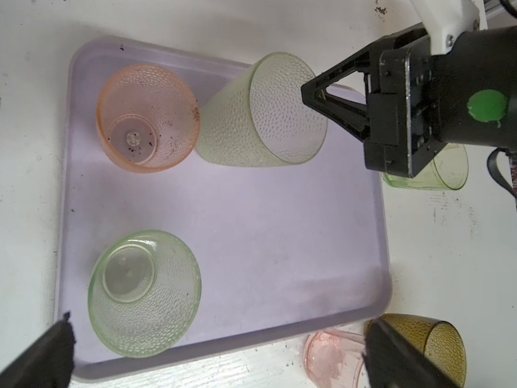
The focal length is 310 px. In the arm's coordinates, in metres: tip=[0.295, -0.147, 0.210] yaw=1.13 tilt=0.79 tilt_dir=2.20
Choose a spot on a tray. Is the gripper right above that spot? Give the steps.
Tray: at (282, 231)
Where the gripper would land: (117, 268)
Gap right in the picture ≈ 0.175 m
Gap up in the picture ≈ 0.027 m
Picture right, in the arm's axes = (cos(yaw), sin(yaw)) = (cos(1.13), sin(1.13)) = (0.427, 0.904)
Picture up, in the arm's axes = (-sin(yaw), cos(yaw)) = (-0.904, 0.427)
Move = gap right × picture right + gap up × picture up = 0.175 × (0.427, 0.904) + 0.027 × (-0.904, 0.427) = (0.050, 0.170) m
Goal = tip + move = (0.295, -0.147) + (0.050, 0.170) = (0.345, 0.023) m
Length of the move = √(0.050² + 0.170²) = 0.177 m
Lined up (within 0.02 m)? 0.177 ≥ 0.02, so no
